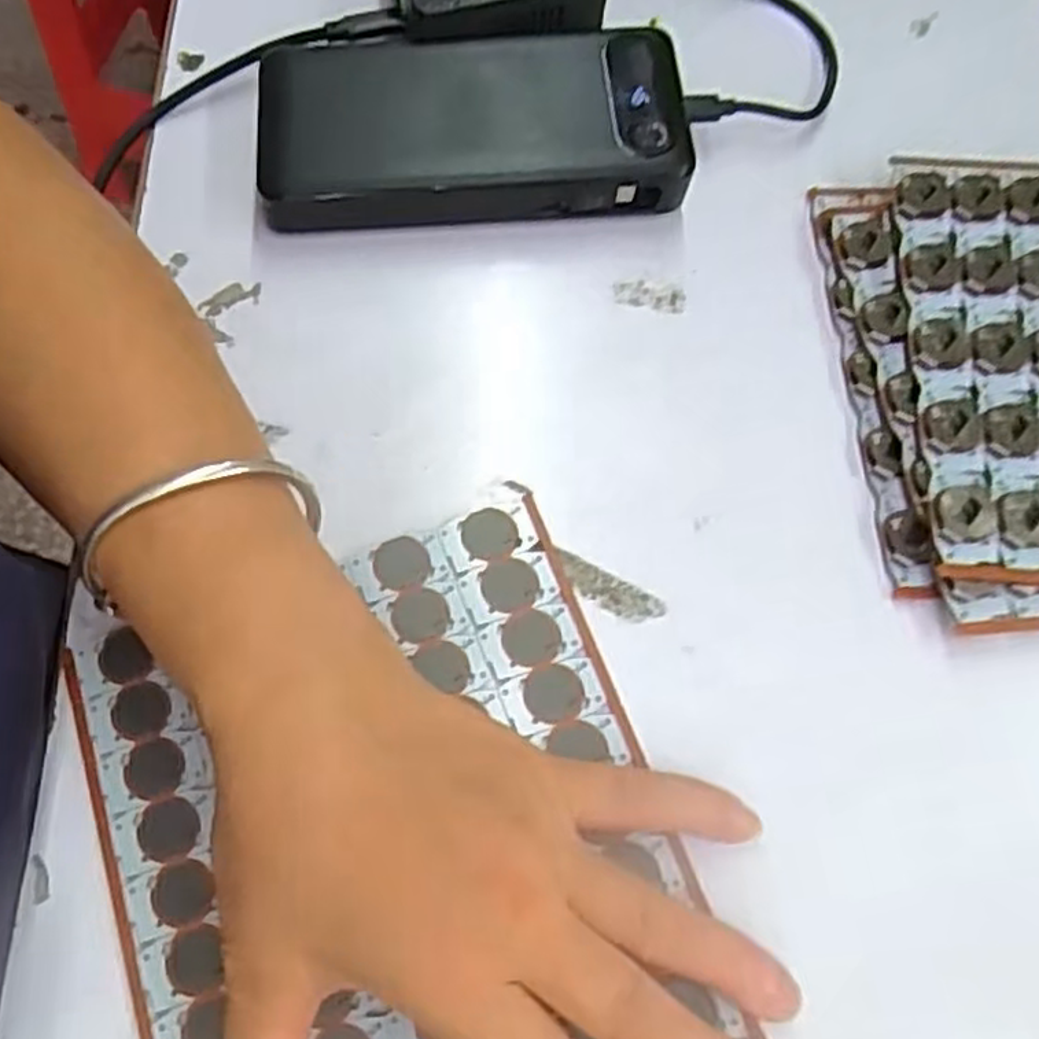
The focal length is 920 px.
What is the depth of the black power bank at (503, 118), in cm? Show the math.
Edge pixels: (255, 140), (687, 118)
Real size ≈ 16.4 cm
Apparent size = √((687 − 255)² + (140 − 118)²) = 433 px
Distance from the camera = focal length × real size / apparent size = 920 × 16.4 / 433 = 34.8 cm
